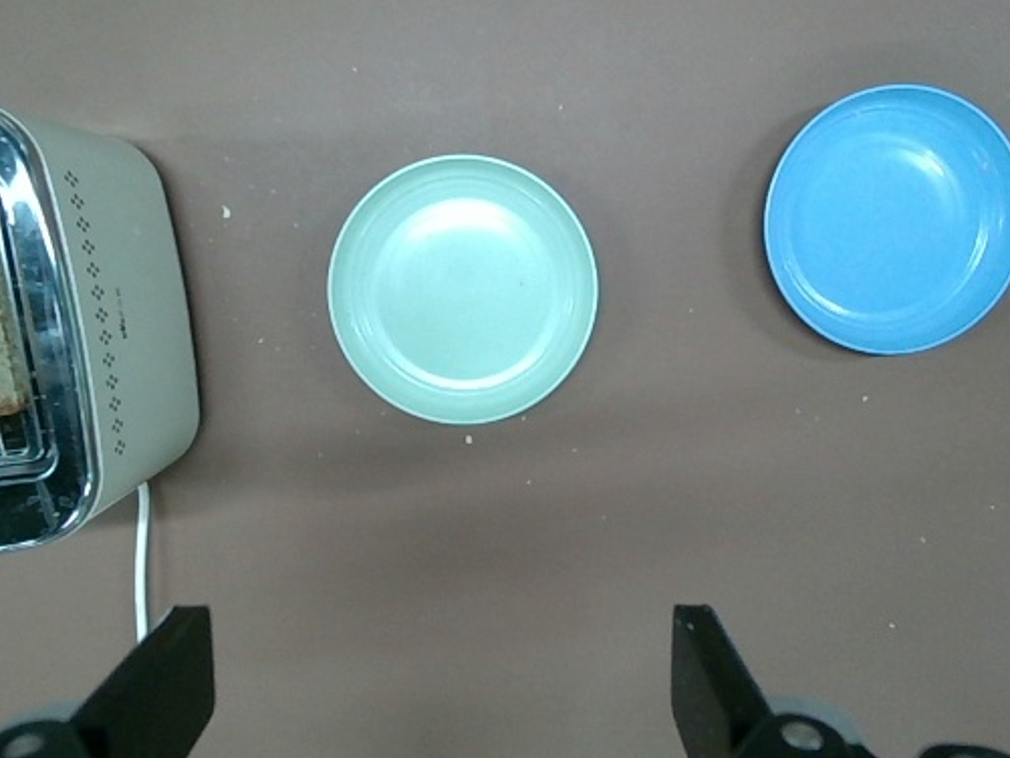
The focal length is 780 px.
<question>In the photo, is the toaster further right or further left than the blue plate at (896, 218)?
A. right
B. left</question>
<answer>B</answer>
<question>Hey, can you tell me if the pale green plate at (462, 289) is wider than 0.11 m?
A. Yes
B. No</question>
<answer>A</answer>
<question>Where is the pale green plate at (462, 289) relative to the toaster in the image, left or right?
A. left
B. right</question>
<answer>B</answer>
